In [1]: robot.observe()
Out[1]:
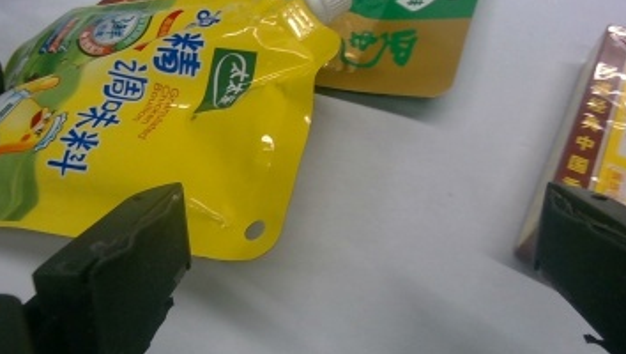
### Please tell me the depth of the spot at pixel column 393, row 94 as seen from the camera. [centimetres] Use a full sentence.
Relative to the camera, the spot at pixel column 393, row 94 sits at a depth of 18.0 cm.

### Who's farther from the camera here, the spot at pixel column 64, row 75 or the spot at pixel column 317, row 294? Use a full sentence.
Of the pair the spot at pixel column 64, row 75 and the spot at pixel column 317, row 294, the one farther out is the spot at pixel column 64, row 75.

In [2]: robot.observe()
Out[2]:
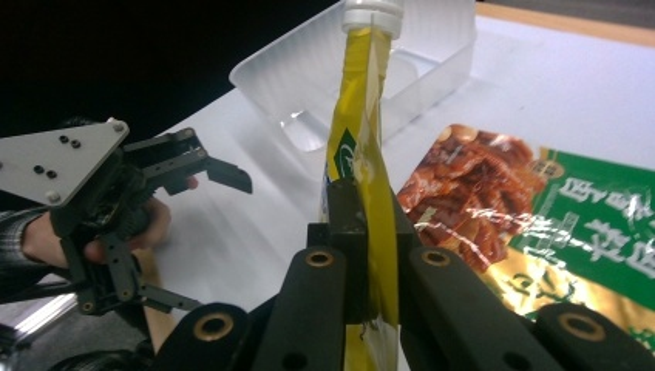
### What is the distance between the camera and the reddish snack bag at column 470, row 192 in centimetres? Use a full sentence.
As far as I can tell, the reddish snack bag at column 470, row 192 is 26.8 cm from the camera.

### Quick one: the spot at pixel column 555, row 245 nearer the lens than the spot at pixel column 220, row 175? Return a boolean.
true

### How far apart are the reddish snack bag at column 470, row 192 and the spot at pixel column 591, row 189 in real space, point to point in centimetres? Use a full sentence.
The Euclidean distance from the reddish snack bag at column 470, row 192 to the spot at pixel column 591, row 189 measures 8.1 cm.

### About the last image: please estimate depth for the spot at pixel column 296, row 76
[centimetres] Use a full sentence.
The spot at pixel column 296, row 76 lies at roughly 39.9 cm from the camera.

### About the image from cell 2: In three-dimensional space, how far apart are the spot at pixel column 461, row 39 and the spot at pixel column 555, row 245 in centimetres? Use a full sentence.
The 3D distance between the spot at pixel column 461, row 39 and the spot at pixel column 555, row 245 comes to 24.2 cm.

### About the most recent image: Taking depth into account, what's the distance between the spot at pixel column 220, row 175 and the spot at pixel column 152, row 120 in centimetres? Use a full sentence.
The segment joining the spot at pixel column 220, row 175 and the spot at pixel column 152, row 120 has a length of 115.4 cm.

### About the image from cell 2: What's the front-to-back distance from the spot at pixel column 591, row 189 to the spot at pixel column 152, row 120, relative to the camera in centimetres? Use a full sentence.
The spot at pixel column 152, row 120 sits deeper in the scene than the spot at pixel column 591, row 189, by 100.3 cm.

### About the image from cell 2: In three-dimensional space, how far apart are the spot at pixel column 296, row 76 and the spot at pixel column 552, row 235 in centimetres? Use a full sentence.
In the real scene, the spot at pixel column 296, row 76 and the spot at pixel column 552, row 235 are separated by 30.4 cm, point to point.

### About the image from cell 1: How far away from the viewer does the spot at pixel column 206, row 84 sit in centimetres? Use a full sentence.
From where the picture was taken, the spot at pixel column 206, row 84 is about 16.6 cm away.

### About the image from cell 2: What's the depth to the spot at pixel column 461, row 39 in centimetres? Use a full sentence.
As far as I can tell, the spot at pixel column 461, row 39 is 36.3 cm from the camera.

